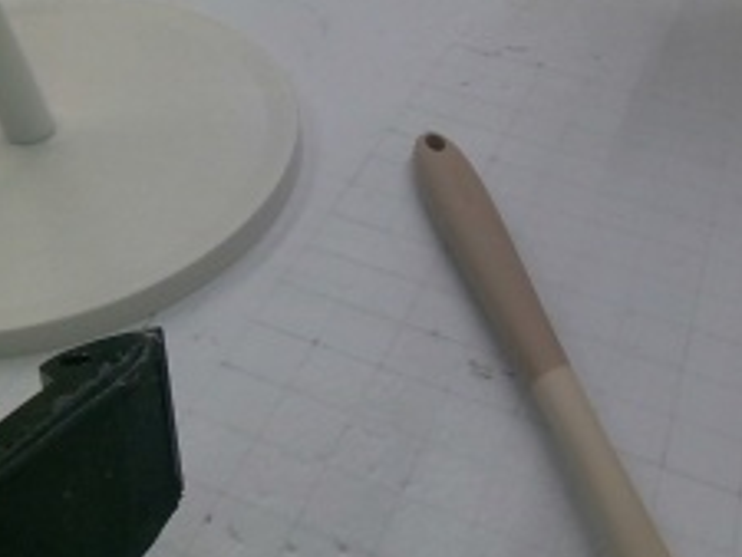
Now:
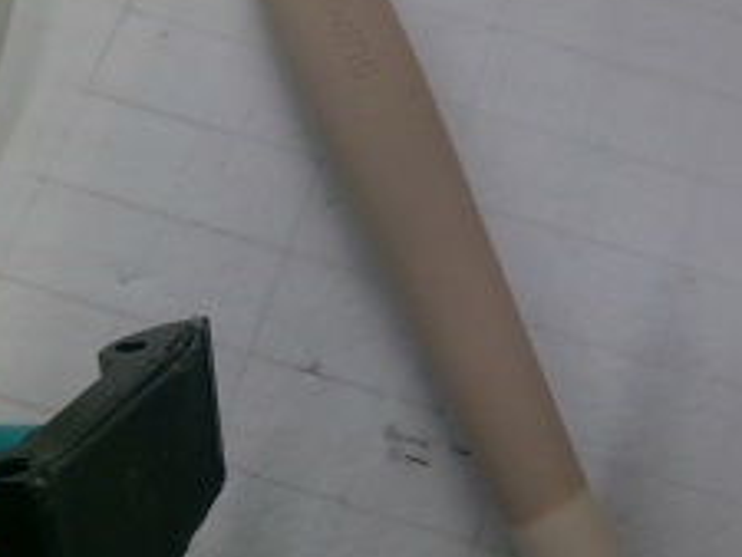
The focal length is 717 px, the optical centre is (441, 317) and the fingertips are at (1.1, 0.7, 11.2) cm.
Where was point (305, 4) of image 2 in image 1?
[443, 177]
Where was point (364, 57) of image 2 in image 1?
[470, 198]
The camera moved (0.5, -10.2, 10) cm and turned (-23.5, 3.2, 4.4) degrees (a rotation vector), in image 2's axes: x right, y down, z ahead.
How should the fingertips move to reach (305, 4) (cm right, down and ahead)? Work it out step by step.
In image 1: (443, 177)
Lens distortion: small
Corrected for the turn = (443, 177) rotated by (23.5, -3.2, -4.4) degrees = (373, -175)
Disparity in y = -175 - 4 = -179 px
Pixels from centre = -175 - 317 = -492 px
Depth = (focal length · move down - pixels from centre · move ahead) / disparity = (717 · (-10.2) - (-492) · 10) / (-179) = (-7313.4 - (-4920)) / (-179) = -2393.4 / (-179) = 13.4 cm
Right of the camera = (x - centre x) · depth / focal length = (305 - 441) · 13.4 / 717 = -2.5 cm
Down from the camera = (y - centre y) · depth / focal length = (4 - 317) · 13.4 / 717 = -5.8 cm
Offset = (right, down, depth) - fingertips = (-2.5, -5.8, 13.4) - (1.1, 0.7, 11.2) = (-3.6, -6.5, 2.2) cm
Between the fingers? no
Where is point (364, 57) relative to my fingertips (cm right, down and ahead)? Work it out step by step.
In image 1: (470, 198)
Lens distortion: small
Corrected for the turn = (470, 198) rotated by (23.5, -3.2, -4.4) degrees = (407, -148)
Disparity in y = -148 - 57 = -205 px
Pixels from centre = -148 - 317 = -465 px
Depth = (focal length · move down - pixels from centre · move ahead) / disparity = (717 · (-10.2) - (-465) · 10) / (-205) = (-7313.4 - (-4650)) / (-205) = -2663.4 / (-205) = 13.0 cm
Right of the camera = (x - centre x) · depth / focal length = (364 - 441) · 13.0 / 717 = -1.4 cm
Down from the camera = (y - centre y) · depth / focal length = (57 - 317) · 13.0 / 717 = -4.7 cm
Offset = (right, down, depth) - fingertips = (-1.4, -4.7, 13.0) - (1.1, 0.7, 11.2) = (-2.5, -5.4, 1.8) cm
Between the fingers? no
